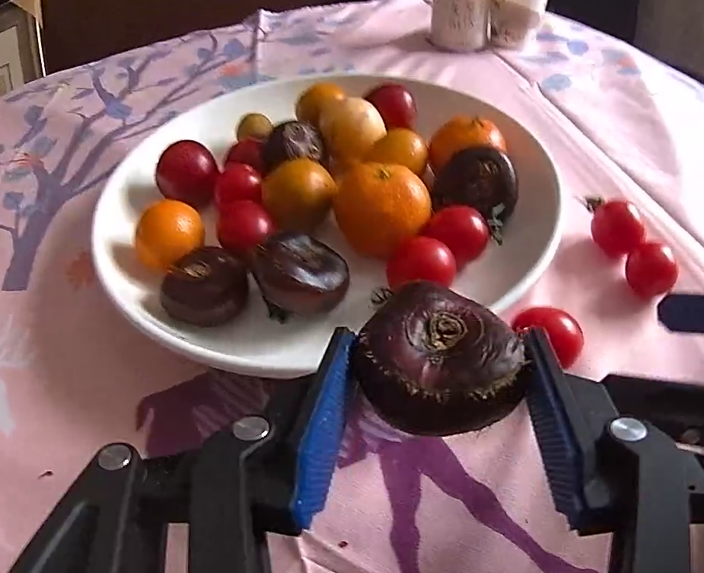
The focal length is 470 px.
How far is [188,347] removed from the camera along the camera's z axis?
0.164 m

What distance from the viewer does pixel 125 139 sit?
353mm

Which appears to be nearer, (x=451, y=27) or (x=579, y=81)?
(x=579, y=81)

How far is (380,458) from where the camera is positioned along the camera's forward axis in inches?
6.73

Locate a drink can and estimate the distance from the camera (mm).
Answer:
[460, 9], 419 mm

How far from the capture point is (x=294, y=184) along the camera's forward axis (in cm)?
22.7

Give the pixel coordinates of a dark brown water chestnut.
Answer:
(442,362)

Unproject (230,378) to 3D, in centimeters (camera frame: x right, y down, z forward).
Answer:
(-5.5, 4.1, 20.1)

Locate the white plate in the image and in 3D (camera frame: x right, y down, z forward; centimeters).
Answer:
[524,149], at (10.0, -8.0, 25.2)

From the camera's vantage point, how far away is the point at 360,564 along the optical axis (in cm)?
14.3

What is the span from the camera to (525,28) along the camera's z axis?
1.422ft

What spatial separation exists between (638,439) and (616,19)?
164.1 centimetres

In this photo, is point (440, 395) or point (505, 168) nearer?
point (440, 395)

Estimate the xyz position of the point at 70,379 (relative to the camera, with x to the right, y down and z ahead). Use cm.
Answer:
(-14.1, 4.9, 19.9)

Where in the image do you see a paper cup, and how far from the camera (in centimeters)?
(518, 7), 41.6 centimeters

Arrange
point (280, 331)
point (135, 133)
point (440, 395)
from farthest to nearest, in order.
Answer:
point (135, 133) → point (280, 331) → point (440, 395)

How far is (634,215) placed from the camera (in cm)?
21.7

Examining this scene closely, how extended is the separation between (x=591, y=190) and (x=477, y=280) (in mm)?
129

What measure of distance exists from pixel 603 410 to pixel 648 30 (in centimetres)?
173.7

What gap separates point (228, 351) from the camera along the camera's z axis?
0.190 m

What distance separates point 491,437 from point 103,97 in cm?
48.8
